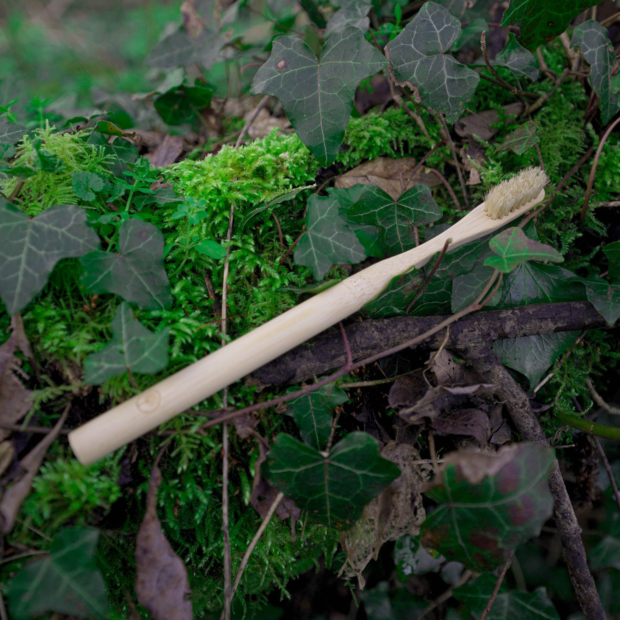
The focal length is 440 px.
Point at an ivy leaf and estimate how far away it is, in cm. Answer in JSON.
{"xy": [319, 85], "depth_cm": 16.7}
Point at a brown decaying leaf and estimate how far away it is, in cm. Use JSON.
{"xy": [388, 512], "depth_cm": 15.3}
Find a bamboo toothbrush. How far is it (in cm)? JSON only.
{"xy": [296, 324], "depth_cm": 13.8}
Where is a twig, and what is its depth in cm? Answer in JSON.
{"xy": [364, 361], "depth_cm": 14.5}
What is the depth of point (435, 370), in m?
0.155
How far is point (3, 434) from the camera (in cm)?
13.0
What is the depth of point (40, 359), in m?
0.142
